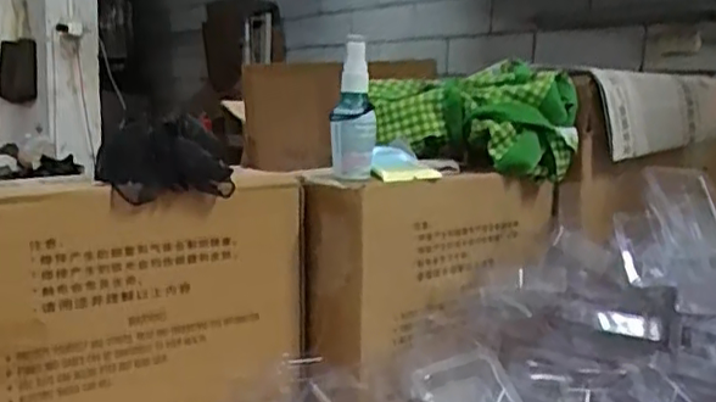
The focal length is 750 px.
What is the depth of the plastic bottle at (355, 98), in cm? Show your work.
Edge pixels: (353, 34), (352, 180)
True size ~ 12.3 cm
Size in pixels = sqrt((353 - 352)**2 + (180 - 34)**2) = 146 px
Distance = focal length * true size / size in pixels = 750 * 12.3 / 146 = 63.2 cm
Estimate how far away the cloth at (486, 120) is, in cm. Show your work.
Edge pixels: (368, 95), (575, 126)
True size ~ 20.9 cm
Size in pixels = sqrt((575 - 368)**2 + (126 - 95)**2) = 209 px
Distance = focal length * true size / size in pixels = 750 * 20.9 / 209 = 75.0 cm
